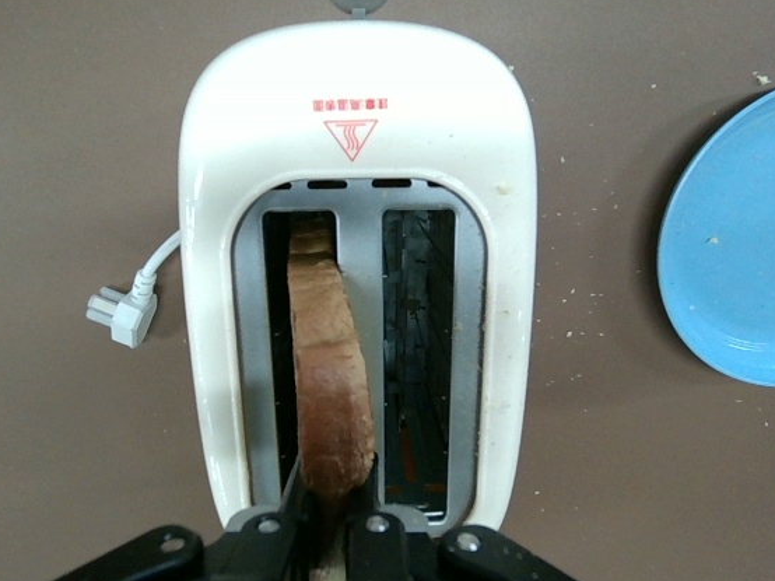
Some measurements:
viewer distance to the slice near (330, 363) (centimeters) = 13
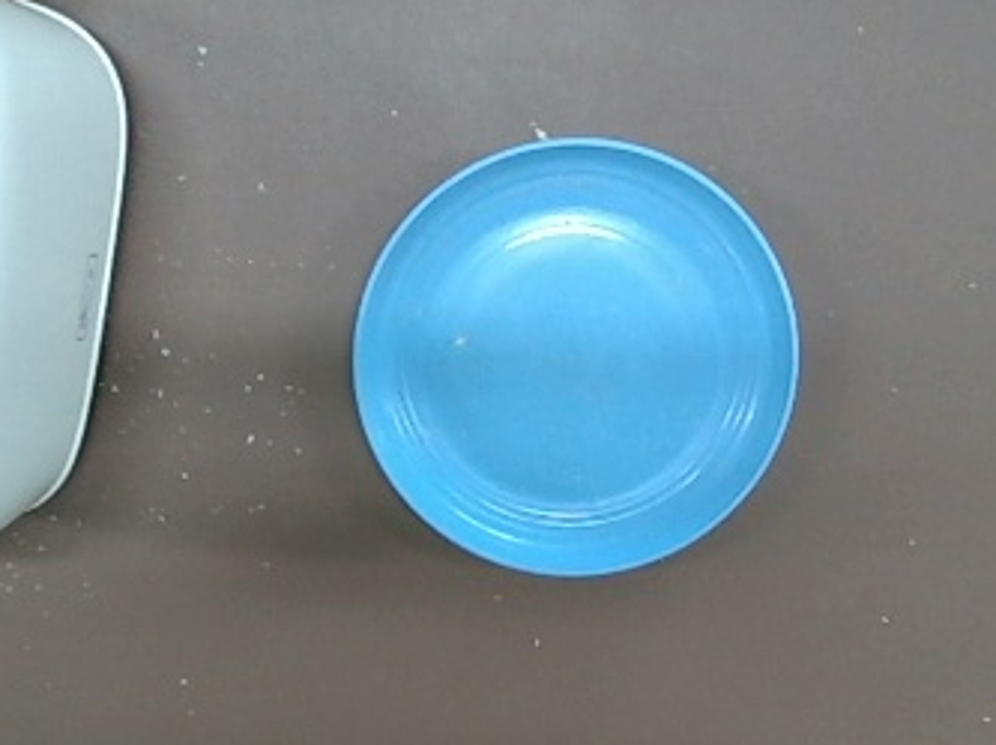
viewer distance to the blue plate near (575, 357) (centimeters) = 53
